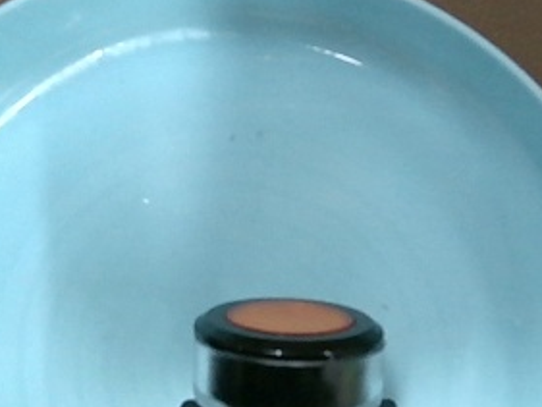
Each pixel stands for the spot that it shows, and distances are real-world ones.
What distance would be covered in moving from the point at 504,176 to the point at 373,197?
0.096 feet

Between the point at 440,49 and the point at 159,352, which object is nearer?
the point at 440,49

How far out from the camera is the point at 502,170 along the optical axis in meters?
0.160

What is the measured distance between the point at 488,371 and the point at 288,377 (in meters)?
0.064

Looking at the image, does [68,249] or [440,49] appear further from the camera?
[68,249]

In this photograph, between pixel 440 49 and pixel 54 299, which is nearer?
pixel 440 49

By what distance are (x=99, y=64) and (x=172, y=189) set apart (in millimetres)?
32

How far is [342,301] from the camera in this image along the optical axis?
0.170 m

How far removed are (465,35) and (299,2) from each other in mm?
36

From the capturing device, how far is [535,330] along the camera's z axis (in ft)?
0.540

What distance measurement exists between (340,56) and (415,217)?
0.129 ft

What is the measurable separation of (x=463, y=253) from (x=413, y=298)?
1.5 centimetres

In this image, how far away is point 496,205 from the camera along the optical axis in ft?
0.531

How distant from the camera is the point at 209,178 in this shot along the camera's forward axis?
17.0 centimetres

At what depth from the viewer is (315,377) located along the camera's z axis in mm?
125

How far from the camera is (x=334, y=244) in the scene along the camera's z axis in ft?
0.554

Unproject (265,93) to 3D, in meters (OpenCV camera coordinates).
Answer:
(-0.001, -0.024, 0.166)

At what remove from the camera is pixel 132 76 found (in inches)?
6.62

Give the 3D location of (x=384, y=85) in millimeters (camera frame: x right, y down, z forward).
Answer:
(25, -26, 162)

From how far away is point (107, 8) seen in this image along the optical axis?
0.531 ft

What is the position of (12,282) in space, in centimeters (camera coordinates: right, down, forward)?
(-5.9, 1.8, 17.7)
